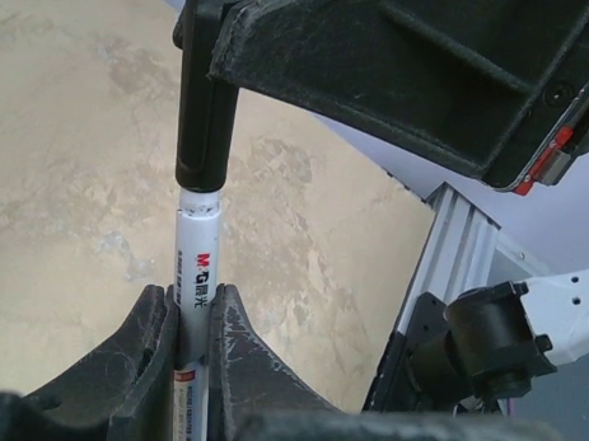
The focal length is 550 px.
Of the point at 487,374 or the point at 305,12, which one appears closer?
the point at 305,12

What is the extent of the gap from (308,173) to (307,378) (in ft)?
0.844

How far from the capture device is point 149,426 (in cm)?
7.5

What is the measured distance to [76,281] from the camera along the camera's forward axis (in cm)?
45.0

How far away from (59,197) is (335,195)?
329 millimetres

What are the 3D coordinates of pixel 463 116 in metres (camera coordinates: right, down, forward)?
(0.040, -0.025, 0.138)

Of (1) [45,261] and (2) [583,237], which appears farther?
(2) [583,237]

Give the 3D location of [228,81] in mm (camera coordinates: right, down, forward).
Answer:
(-12, -25, 97)

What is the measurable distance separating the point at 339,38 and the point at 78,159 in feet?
1.522

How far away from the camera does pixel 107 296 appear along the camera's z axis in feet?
1.504

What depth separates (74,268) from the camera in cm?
45.5

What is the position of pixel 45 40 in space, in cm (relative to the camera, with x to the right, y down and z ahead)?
(-27.7, -20.1, 57.4)

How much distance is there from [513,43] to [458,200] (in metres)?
0.679

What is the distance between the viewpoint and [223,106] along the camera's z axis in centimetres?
10.2

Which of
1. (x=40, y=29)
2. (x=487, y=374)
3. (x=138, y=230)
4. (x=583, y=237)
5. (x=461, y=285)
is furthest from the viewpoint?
(x=583, y=237)

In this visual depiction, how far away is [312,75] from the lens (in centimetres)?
10.8

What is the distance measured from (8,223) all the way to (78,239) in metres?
0.061

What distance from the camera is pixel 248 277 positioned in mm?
546

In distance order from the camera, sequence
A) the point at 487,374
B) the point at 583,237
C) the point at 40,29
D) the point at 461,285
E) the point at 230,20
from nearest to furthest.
the point at 230,20
the point at 487,374
the point at 40,29
the point at 461,285
the point at 583,237

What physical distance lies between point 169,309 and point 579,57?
0.358 feet

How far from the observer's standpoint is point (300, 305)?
56.1 cm

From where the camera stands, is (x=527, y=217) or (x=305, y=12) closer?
(x=305, y=12)

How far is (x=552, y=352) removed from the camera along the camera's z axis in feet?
1.497
